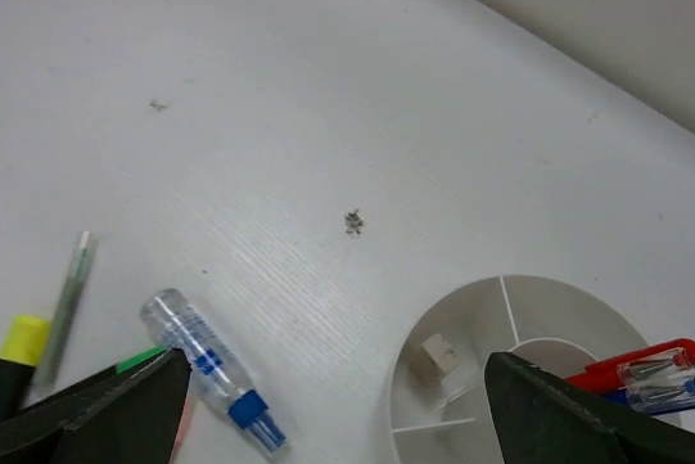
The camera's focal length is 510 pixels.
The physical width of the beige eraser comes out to 2.5cm.
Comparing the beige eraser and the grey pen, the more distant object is the grey pen.
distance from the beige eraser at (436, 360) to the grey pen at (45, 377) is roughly 25.9cm
